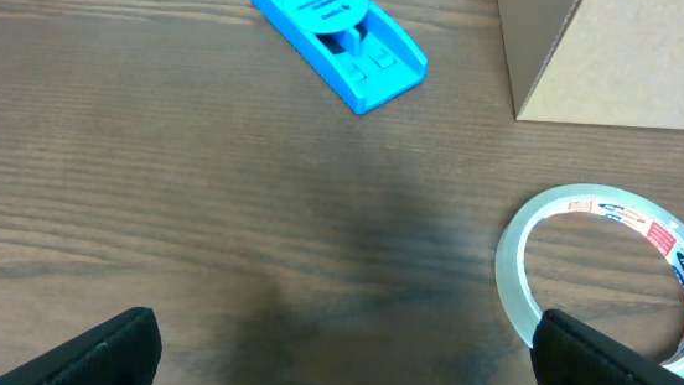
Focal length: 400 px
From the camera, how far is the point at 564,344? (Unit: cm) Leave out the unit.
8.2
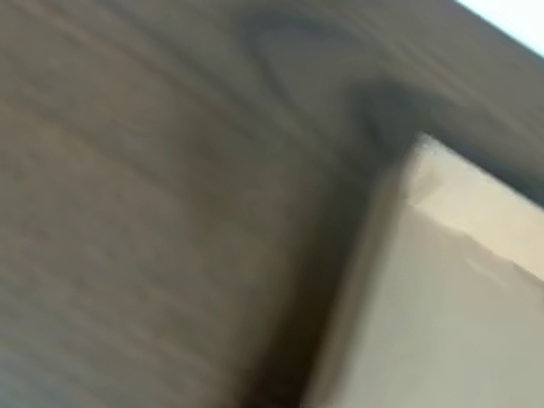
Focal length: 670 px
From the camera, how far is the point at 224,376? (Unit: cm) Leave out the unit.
35.2
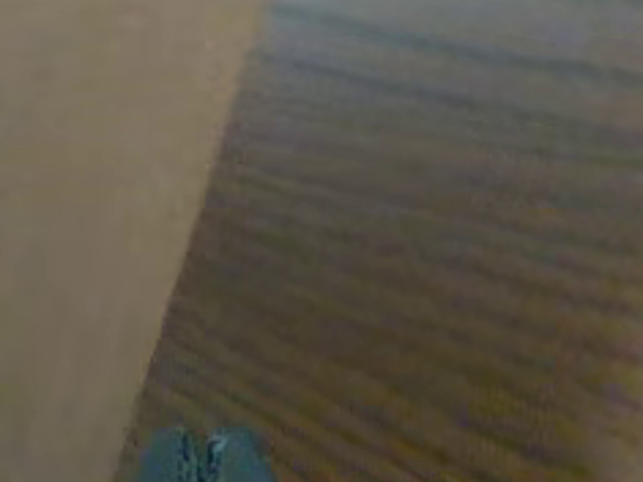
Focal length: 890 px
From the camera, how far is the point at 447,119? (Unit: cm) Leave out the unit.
19.0
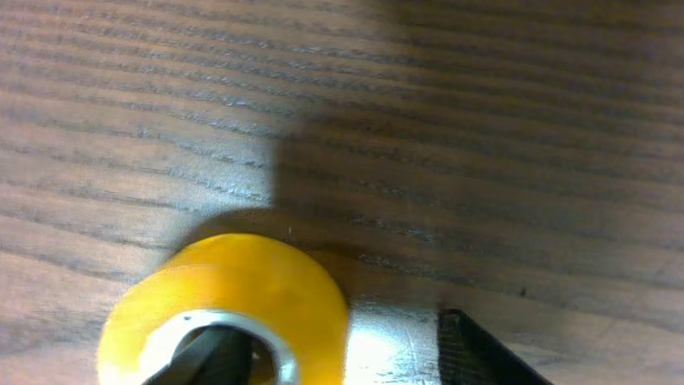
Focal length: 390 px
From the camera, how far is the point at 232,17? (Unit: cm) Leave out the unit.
8.6
